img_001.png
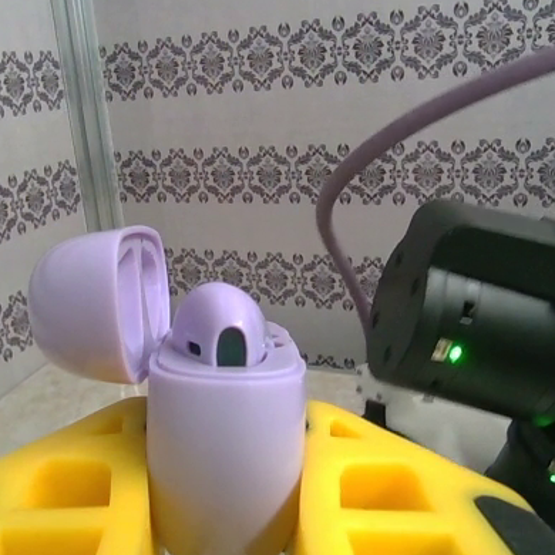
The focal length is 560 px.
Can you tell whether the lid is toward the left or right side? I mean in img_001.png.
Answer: left
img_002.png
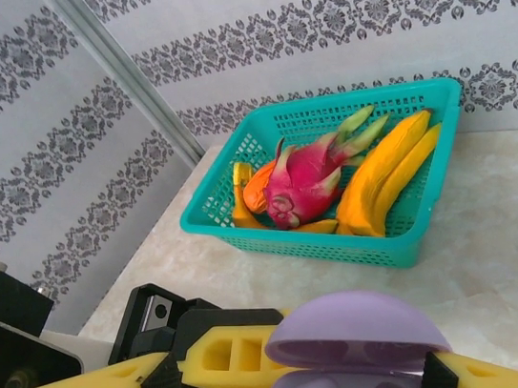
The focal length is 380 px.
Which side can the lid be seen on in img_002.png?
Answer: right
